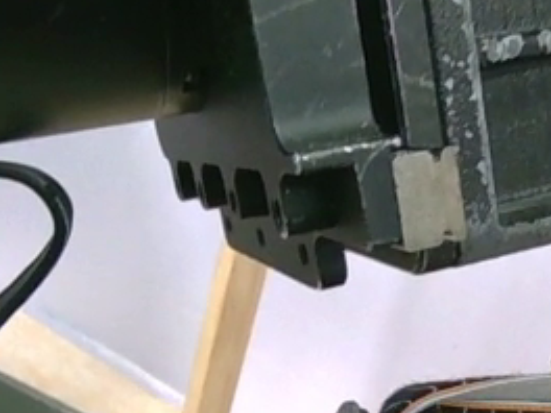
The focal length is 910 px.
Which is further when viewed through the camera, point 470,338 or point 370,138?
point 470,338

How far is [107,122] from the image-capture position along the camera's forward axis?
122 mm

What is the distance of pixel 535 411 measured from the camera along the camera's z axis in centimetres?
15.0

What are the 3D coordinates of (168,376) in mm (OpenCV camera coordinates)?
(-95, 155, 833)

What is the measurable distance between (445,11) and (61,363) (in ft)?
2.561

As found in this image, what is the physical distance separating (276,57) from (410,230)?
0.078 feet

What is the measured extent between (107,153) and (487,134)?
71.9 centimetres

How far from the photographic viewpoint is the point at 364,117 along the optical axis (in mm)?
95

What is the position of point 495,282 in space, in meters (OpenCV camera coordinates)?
(0.158, 0.054, 0.632)

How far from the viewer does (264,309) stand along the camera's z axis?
0.753 metres

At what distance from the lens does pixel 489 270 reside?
0.633 meters

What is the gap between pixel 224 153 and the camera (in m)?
0.117

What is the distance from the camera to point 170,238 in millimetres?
793

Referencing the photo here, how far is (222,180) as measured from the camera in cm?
13.3

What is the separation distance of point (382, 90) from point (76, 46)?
0.113 feet

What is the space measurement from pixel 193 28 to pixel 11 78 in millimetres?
21

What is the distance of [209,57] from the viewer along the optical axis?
0.111 m

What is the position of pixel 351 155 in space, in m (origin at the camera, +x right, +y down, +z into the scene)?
(0.008, -0.005, 0.094)

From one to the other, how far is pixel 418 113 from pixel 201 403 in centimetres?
41.7
